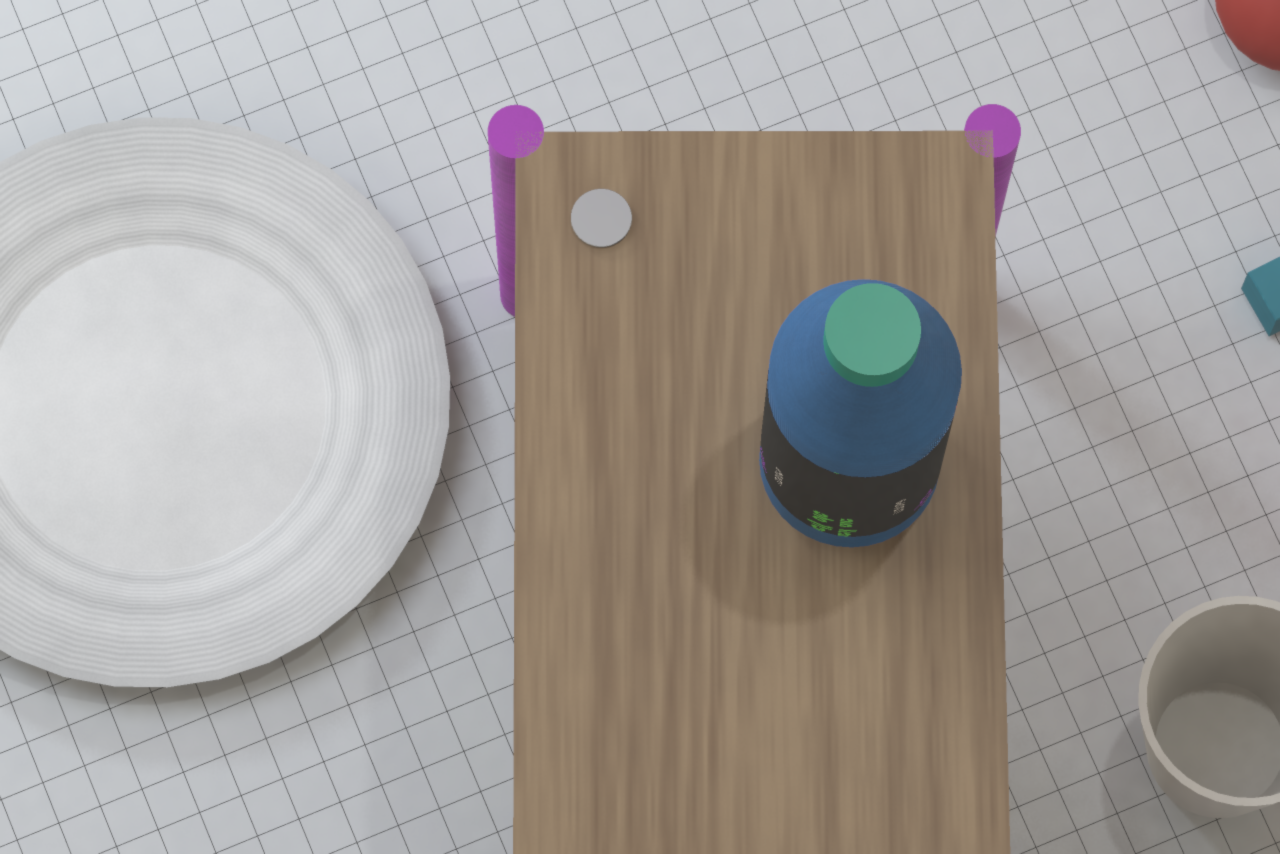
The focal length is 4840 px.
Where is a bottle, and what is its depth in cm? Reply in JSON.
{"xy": [858, 412], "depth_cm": 153.2}
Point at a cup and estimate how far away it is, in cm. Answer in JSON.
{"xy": [1216, 707], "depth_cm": 183.3}
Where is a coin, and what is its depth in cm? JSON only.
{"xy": [601, 218], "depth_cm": 168.1}
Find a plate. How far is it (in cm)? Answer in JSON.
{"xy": [201, 401], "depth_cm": 186.3}
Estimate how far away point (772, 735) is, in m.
1.64
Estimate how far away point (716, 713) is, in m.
1.64
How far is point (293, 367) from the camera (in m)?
1.87
